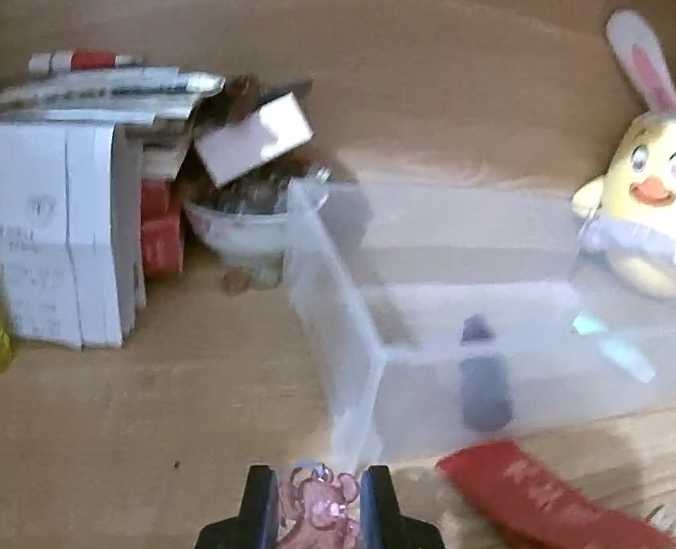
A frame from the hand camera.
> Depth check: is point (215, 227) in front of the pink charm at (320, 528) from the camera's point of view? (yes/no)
No
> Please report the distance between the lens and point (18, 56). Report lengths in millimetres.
It's 297 millimetres away.
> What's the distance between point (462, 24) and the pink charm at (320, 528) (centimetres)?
That's roughly 39.4 centimetres.
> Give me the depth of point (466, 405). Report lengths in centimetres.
Somewhere near 21.1 centimetres.
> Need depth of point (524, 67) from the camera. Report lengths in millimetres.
The camera is 402 millimetres from point (524, 67).
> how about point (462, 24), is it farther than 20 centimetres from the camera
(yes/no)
Yes
